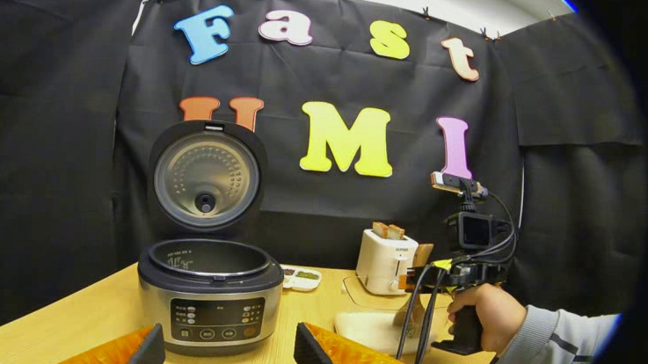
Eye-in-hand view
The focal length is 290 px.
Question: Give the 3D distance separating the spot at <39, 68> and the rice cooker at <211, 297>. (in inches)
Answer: roughly 34.5 in

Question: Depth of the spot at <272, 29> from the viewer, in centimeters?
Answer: roughly 97.0 cm

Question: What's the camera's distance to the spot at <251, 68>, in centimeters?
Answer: roughly 94.3 cm

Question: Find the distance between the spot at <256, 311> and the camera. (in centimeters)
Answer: roughly 31.2 cm

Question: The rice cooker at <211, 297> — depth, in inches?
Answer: roughly 11.1 in

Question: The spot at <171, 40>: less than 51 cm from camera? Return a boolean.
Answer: false

